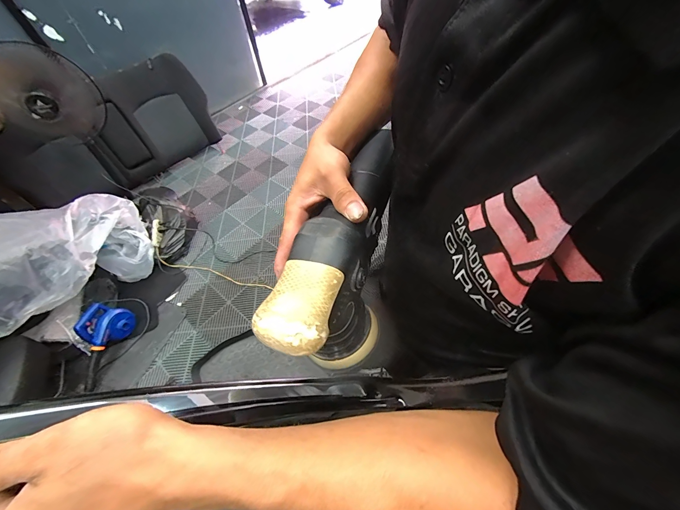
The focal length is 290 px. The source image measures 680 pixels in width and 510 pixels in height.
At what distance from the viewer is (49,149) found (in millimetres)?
1611

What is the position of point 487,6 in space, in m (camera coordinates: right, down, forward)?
(0.066, -0.111, 0.131)

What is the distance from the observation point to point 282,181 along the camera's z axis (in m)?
1.976

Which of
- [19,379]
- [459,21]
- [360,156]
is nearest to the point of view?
[459,21]

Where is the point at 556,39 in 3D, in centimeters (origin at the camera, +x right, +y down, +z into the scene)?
(8.2, -8.2, 11.1)

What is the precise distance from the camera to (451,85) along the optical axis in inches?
6.12

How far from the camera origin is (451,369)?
0.337m

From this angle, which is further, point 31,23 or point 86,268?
point 31,23

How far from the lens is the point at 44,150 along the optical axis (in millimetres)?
1590

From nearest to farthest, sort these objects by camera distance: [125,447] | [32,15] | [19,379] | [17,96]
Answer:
[125,447], [19,379], [17,96], [32,15]

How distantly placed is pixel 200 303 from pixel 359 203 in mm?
1432

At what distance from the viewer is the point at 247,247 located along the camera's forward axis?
5.476 ft

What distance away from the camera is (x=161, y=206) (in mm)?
1616

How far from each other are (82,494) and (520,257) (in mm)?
248

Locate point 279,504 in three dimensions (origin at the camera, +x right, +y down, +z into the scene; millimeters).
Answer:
(-35, 144, 169)

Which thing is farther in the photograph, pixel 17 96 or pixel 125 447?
pixel 17 96

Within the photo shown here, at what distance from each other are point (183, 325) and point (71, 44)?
174.8cm

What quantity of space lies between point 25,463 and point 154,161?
2.261m

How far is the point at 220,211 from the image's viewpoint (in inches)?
72.15

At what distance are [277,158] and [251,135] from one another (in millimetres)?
389

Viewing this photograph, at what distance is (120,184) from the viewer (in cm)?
176.4

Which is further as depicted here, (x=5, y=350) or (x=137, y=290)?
(x=137, y=290)

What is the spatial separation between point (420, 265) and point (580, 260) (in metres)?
0.130
